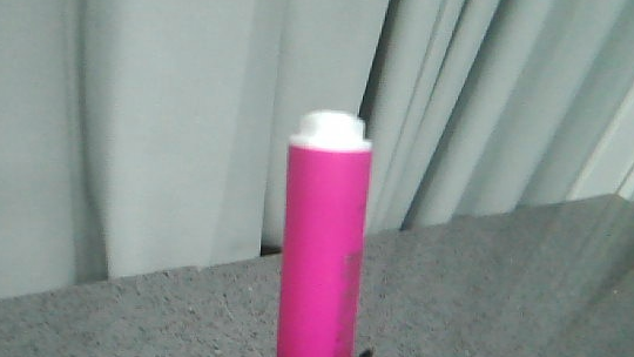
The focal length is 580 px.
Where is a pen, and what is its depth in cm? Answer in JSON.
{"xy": [315, 337], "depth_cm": 9.5}
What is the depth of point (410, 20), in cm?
45.7
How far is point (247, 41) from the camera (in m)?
0.350
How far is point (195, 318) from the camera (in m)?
0.406
